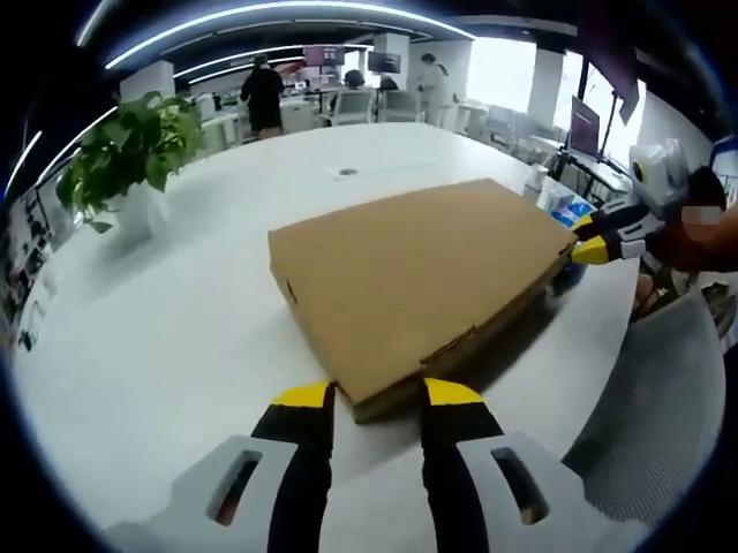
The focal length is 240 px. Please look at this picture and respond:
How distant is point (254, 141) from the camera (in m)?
2.294

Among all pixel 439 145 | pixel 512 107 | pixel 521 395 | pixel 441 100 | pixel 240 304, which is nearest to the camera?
pixel 521 395

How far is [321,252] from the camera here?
6.53 inches

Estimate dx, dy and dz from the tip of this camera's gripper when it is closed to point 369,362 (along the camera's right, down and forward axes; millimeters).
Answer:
(-2, -8, -12)

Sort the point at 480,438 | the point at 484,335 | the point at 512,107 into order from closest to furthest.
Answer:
the point at 480,438 → the point at 484,335 → the point at 512,107

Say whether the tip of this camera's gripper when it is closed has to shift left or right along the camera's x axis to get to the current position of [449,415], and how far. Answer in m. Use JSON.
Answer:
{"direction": "right", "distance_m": 0.029}

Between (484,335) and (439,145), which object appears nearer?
(484,335)

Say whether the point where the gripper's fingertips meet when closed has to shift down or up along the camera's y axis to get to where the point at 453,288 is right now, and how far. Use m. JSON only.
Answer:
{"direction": "up", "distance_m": 0.041}

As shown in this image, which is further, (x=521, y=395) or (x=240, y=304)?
(x=240, y=304)

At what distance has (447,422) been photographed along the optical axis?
0.072 m

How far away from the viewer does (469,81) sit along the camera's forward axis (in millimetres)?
3634

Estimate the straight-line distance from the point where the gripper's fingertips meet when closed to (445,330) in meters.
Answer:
0.044

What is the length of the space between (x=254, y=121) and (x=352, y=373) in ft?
9.588

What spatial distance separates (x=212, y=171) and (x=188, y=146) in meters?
0.258

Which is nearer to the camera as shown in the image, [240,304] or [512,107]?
[240,304]

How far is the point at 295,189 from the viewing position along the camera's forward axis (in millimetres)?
451

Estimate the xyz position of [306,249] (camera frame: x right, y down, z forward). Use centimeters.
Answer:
(-5.2, -1.8, 16.8)

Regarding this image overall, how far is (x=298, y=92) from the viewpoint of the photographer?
333.7 cm

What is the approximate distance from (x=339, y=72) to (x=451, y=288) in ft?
12.125

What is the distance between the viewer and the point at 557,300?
0.265m

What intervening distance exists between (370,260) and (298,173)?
1.509ft

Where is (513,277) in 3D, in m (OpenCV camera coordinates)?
(0.098, 0.002, 0.157)

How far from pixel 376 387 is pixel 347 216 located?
5.54 inches

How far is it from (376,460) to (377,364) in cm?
10.4

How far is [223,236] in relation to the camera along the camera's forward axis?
1.098ft

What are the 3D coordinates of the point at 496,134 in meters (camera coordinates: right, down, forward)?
(2.198, -2.611, 3.601)

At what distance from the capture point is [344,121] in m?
2.223
